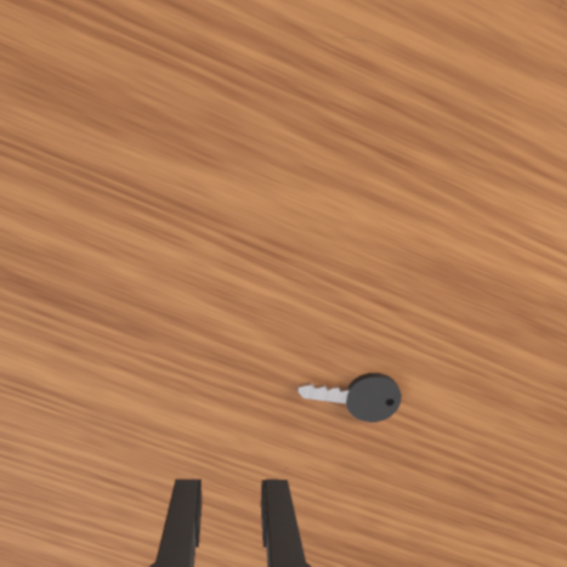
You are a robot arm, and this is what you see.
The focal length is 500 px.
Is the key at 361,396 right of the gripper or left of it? right
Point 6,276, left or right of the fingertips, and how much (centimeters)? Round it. left: 9
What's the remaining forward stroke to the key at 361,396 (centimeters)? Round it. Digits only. 7
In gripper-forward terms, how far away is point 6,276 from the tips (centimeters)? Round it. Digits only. 8
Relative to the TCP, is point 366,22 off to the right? Yes
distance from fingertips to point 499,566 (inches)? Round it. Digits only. 8
